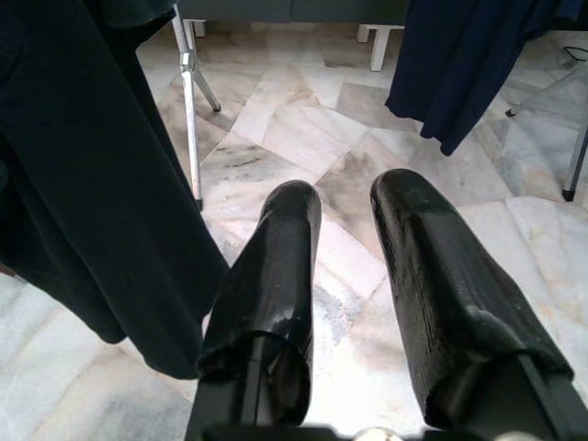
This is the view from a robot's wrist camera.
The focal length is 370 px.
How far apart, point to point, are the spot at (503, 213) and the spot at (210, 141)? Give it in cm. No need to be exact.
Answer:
I'd say 88cm.
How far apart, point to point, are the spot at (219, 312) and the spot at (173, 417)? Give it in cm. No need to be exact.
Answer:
I'd say 74cm.
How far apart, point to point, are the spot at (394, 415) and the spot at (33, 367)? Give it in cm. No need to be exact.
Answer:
I'd say 71cm.
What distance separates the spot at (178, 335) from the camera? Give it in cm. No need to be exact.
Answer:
Somewhere near 41cm.
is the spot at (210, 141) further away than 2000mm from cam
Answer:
no
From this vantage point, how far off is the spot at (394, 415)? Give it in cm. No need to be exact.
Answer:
I'd say 70cm.
